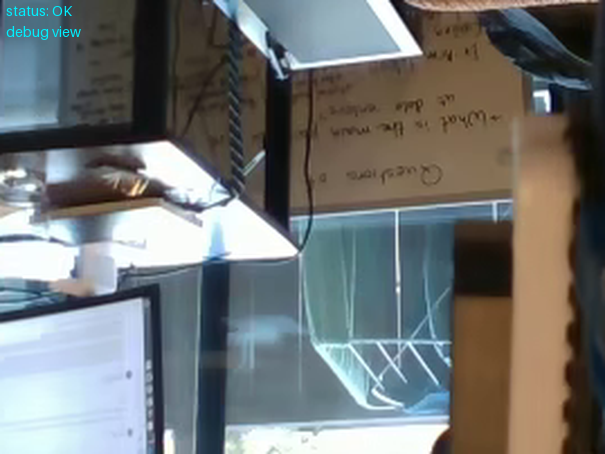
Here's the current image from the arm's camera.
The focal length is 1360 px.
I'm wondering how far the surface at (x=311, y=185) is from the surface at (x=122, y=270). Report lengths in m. about 0.43 m
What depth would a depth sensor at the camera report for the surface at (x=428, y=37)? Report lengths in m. about 2.56 m
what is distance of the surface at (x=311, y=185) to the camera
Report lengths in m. about 2.58 m
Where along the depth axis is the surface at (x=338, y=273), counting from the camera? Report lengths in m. about 3.11 m
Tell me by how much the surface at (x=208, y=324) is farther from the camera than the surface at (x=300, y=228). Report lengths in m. about 0.53 m
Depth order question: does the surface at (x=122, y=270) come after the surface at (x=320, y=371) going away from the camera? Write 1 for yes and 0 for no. 0
